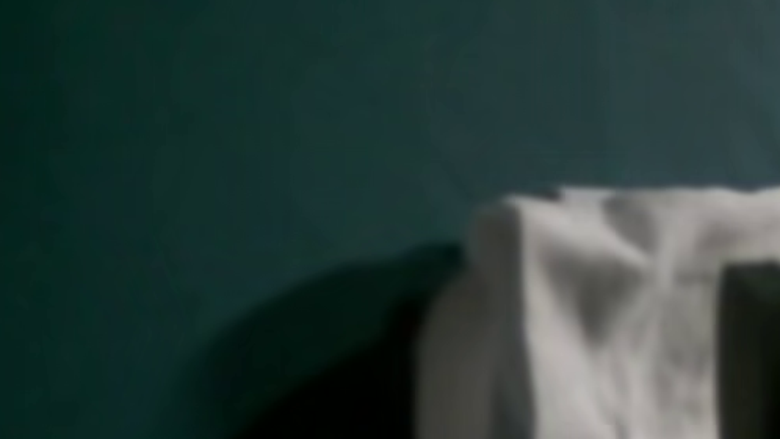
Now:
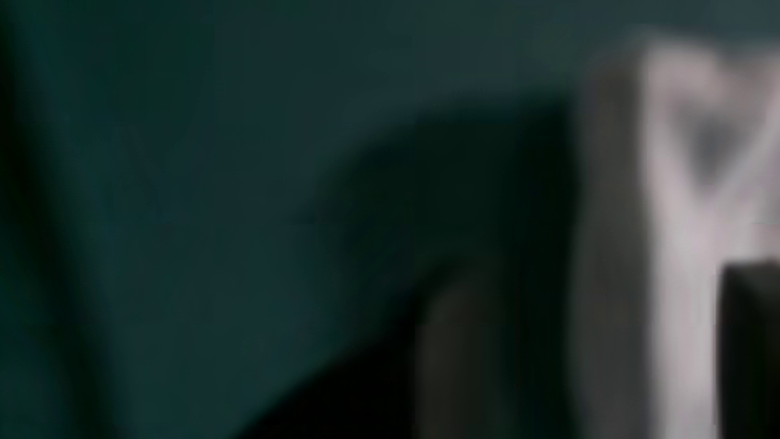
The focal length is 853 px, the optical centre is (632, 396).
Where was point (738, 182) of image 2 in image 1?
[629, 327]
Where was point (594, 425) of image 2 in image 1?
out of view
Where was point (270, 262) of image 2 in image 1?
out of view
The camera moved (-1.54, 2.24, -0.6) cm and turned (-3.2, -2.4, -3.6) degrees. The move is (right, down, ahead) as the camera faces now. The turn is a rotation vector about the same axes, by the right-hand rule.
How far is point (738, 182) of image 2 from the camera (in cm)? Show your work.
Same point in image 1: (629, 327)
Lens distortion: small
Without the rotation = (629, 327) rotated by (3.2, 2.4, 3.6) degrees = (671, 280)
Disparity in y = 280 − 182 = 98 px
Pixels from centre = 280 − 396 = -116 px
Depth = (focal length × move down − pixels from centre × move ahead) ÷ disparity = (853 × 2.24 − (-116) × (-0.6)) ÷ 98 = (1910.72 − 69.6) ÷ 98 = 1841.12 ÷ 98 = 18.8 cm
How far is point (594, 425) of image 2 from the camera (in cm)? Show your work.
Same point in image 1: out of view, so can't triangulate
Depth by eye ≈ 18.9 cm
